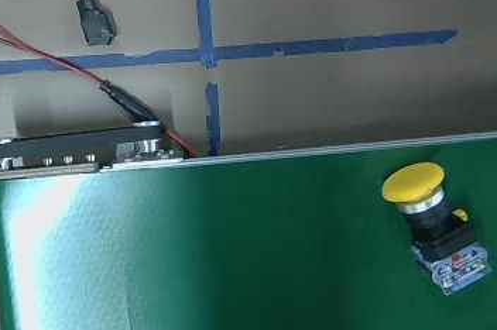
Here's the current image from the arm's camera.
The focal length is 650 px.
Measure the width of the yellow button at pixel (417,182) from the image.
=> roughly 23 mm
How long is the yellow button at pixel (417,182) physically?
=> My estimate is 40 mm.
What distance is the yellow button at pixel (417,182) from the camera at?
=> Its depth is about 416 mm.
